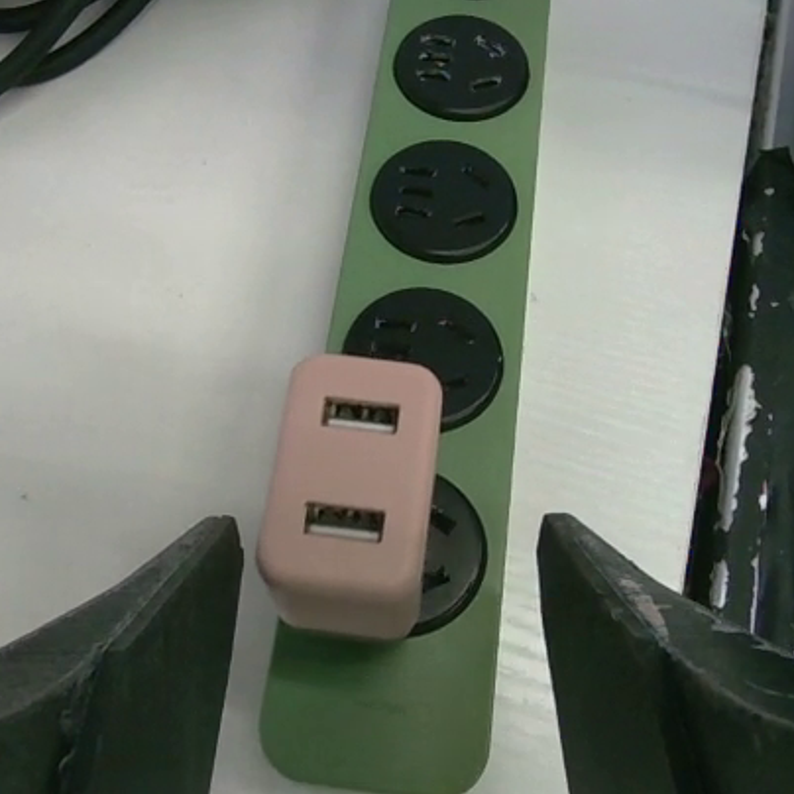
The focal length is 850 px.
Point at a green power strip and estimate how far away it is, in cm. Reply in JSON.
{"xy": [378, 708], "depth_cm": 16.4}
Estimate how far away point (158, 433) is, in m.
0.217
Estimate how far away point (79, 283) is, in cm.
23.3
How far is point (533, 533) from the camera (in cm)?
21.0
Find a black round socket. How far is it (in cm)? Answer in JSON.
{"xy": [441, 193], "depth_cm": 21.1}
